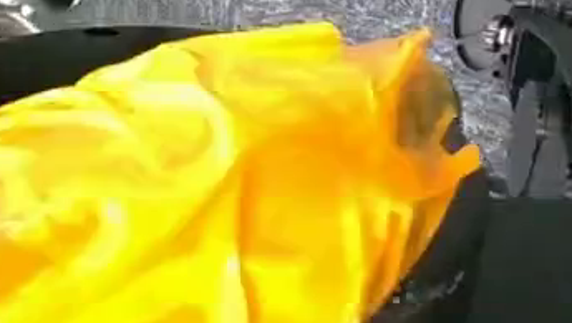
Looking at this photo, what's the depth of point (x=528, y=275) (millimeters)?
174
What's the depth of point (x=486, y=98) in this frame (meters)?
0.715
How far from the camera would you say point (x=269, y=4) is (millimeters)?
791
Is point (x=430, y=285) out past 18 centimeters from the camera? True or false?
false
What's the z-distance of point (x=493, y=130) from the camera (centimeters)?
72.2
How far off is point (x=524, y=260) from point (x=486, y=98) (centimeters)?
55.8
